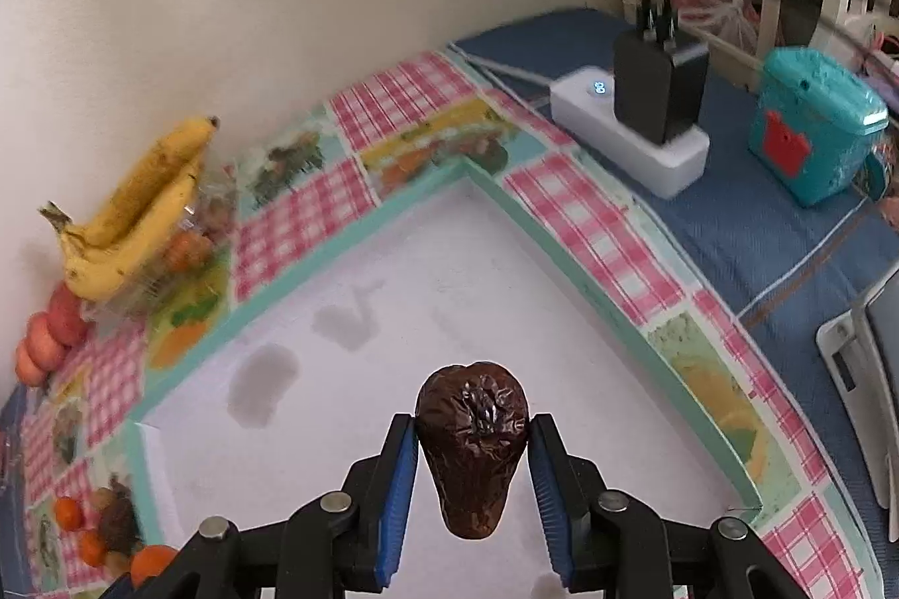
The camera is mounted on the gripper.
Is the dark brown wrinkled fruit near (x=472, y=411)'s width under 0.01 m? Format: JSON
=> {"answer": false}
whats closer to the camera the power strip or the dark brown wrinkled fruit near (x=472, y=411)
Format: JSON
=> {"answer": "dark brown wrinkled fruit"}
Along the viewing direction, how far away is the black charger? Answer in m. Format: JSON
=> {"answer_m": 0.16}
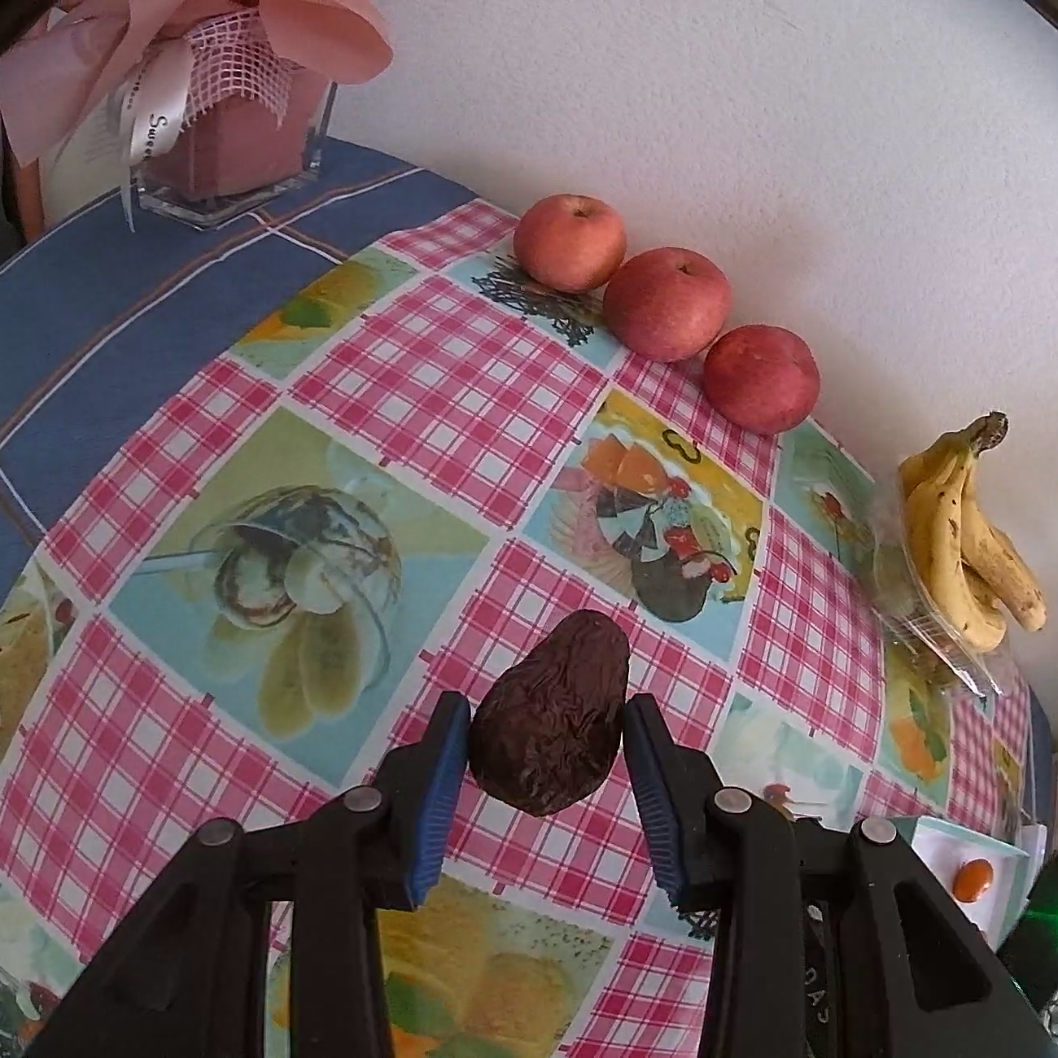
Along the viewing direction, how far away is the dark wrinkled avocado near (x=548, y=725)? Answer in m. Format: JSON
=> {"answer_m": 0.11}
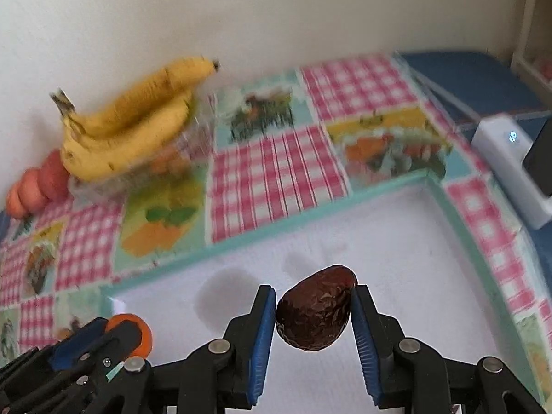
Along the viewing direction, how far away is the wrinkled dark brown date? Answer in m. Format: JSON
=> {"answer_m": 0.11}
